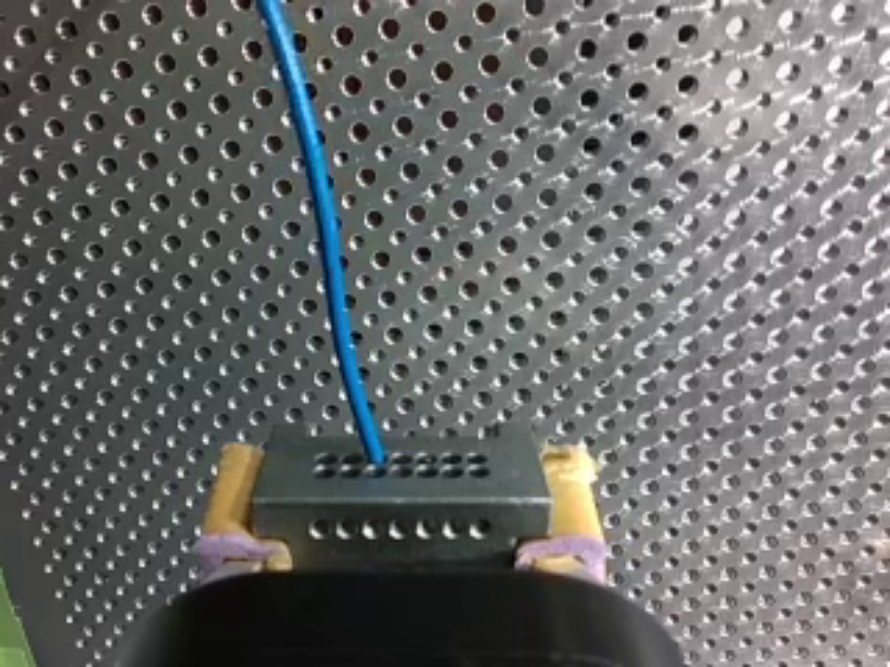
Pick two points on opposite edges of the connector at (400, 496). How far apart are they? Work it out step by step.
True size ≈ 3.9 cm
Edge pixels: (251, 499), (546, 495)
Apparent size = √((546 − 251)² + (499 − 495)²) = 295 px
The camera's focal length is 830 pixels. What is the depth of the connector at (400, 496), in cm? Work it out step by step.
Depth = focal length × true size ÷ apparent size = 830 × 3.9 ÷ 295 = 11.0 cm
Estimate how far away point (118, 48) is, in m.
0.367
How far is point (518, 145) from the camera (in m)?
0.368
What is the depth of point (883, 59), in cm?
33.8
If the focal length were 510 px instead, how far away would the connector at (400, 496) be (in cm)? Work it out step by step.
Depth = focal length × true size ÷ apparent size = 510 × 3.9 ÷ 295 = 6.7 cm
